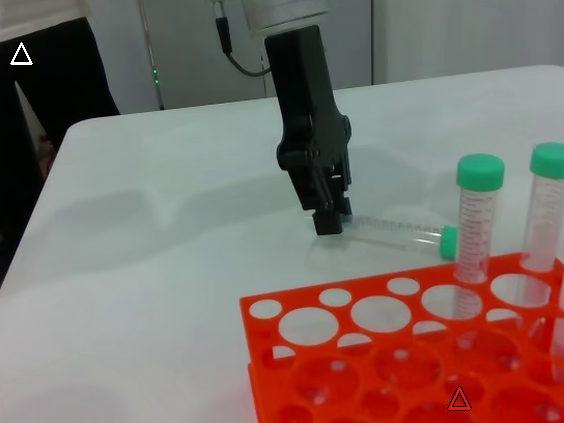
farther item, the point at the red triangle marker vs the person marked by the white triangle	The person marked by the white triangle.
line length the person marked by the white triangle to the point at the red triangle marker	43.0 inches.
